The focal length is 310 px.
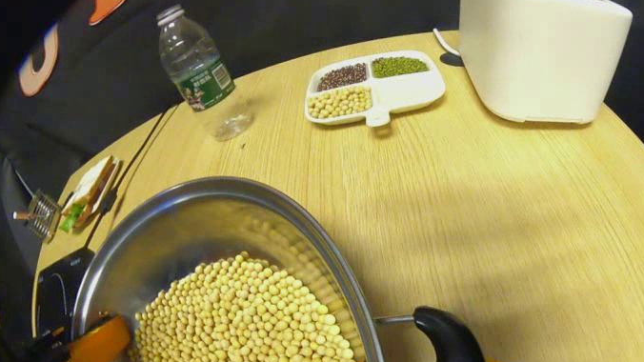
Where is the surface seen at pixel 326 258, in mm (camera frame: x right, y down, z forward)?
(1, 36, 124)

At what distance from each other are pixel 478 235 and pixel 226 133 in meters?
0.299

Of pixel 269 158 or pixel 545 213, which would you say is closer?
pixel 545 213

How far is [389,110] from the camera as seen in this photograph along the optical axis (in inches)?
10.74

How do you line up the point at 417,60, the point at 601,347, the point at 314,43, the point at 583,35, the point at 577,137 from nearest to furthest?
the point at 601,347 < the point at 583,35 < the point at 577,137 < the point at 417,60 < the point at 314,43

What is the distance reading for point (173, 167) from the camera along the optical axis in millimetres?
365

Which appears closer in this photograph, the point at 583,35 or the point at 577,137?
the point at 583,35

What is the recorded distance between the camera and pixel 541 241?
6.09 inches

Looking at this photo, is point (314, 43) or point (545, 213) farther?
point (314, 43)

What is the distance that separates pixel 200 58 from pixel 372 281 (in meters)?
0.291

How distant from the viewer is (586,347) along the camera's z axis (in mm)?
97

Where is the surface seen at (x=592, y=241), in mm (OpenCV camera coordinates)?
(177, 39, 139)

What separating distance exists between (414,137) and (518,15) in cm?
14.9

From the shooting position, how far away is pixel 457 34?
42.5cm

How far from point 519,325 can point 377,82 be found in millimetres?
290

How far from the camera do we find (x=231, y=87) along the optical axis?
321 millimetres

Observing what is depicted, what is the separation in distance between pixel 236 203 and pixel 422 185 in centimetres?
13.3

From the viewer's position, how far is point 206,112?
320 millimetres

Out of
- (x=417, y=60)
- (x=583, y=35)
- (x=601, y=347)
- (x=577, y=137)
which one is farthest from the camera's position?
(x=417, y=60)

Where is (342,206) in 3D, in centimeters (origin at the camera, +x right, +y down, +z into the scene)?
(1.5, 2.1, 22.8)

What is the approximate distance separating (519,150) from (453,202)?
8.5cm

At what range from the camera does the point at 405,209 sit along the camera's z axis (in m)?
0.208

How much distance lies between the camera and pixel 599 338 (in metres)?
0.096
